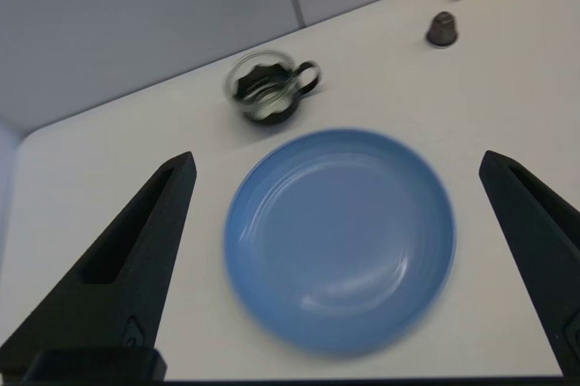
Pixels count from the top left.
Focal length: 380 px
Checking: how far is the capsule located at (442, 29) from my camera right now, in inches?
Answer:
16.1in.
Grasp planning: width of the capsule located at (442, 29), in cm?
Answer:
3.5cm.
